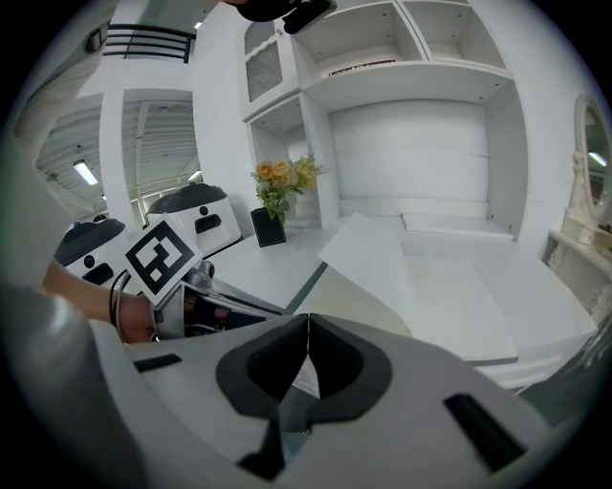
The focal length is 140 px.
(1) i need the depth for pixel (314, 328)
Options: 30.3 cm | 9.2 cm | 5.1 cm | 16.7 cm
Solution: 9.2 cm
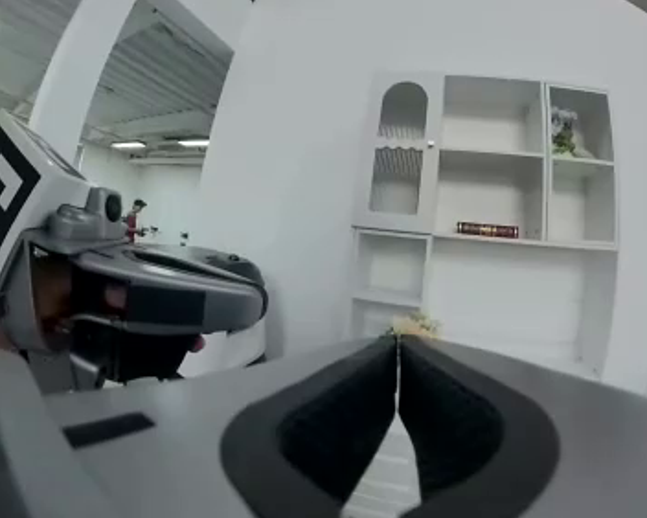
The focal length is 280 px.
(2) i need the depth for pixel (164, 213)
Options: 508.0 cm | 280.5 cm | 920.2 cm
Solution: 508.0 cm
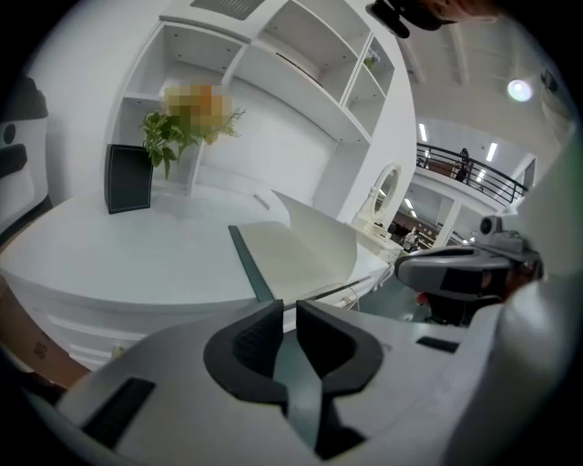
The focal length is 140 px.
(3) i need the depth for pixel (227, 223)
Options: 51.0 cm | 29.5 cm
Solution: 29.5 cm
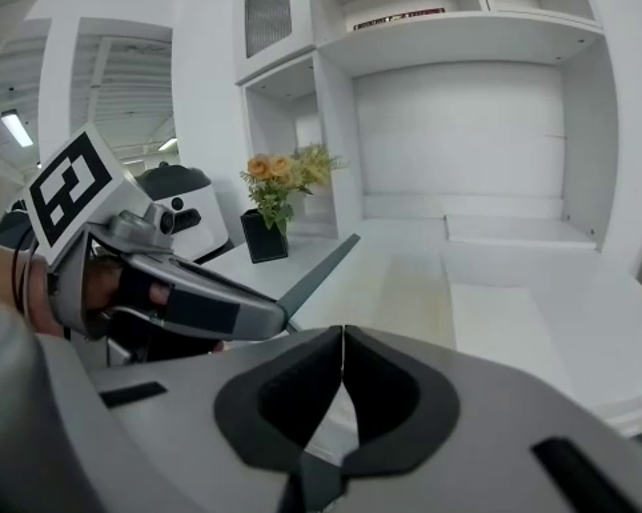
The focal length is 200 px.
(4) i need the depth for pixel (364, 209)
Options: 70.5 cm | 104.9 cm | 31.8 cm | 47.4 cm
Solution: 70.5 cm
